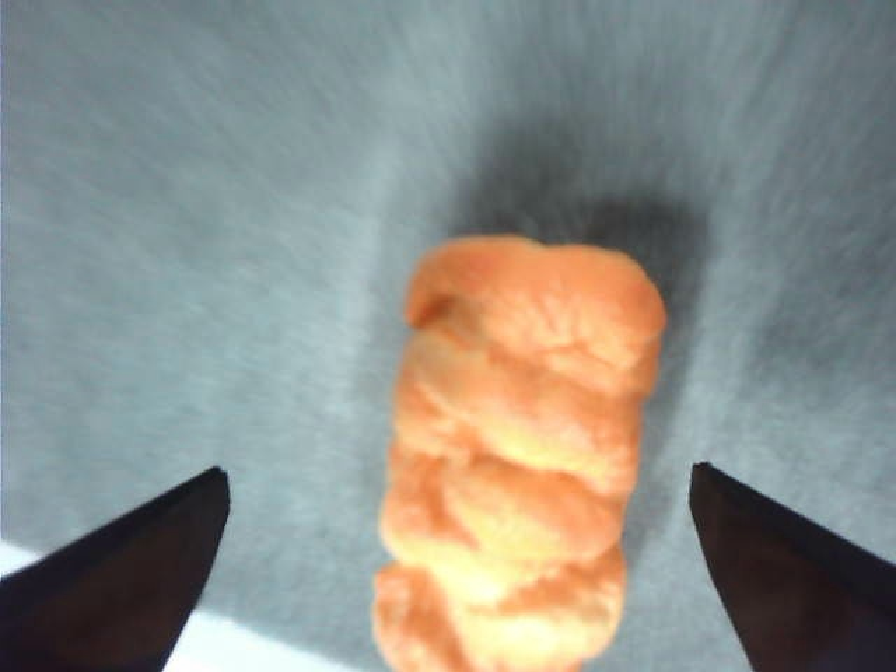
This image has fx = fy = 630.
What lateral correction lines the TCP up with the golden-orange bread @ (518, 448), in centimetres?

1.1 centimetres right

